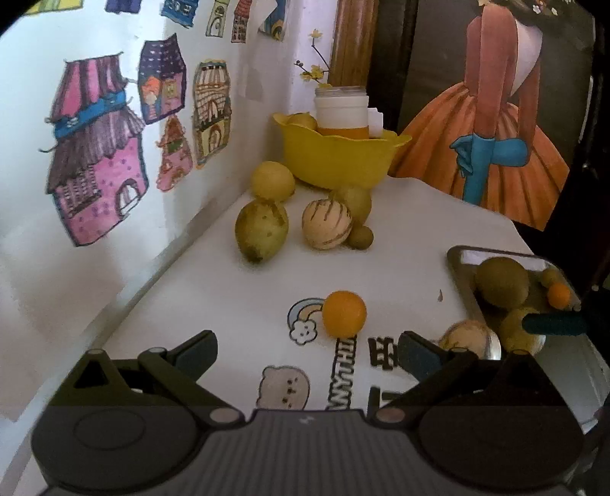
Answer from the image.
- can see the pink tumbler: No
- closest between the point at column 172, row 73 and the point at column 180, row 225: The point at column 172, row 73
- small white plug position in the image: Not in view
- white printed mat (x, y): column 236, row 305
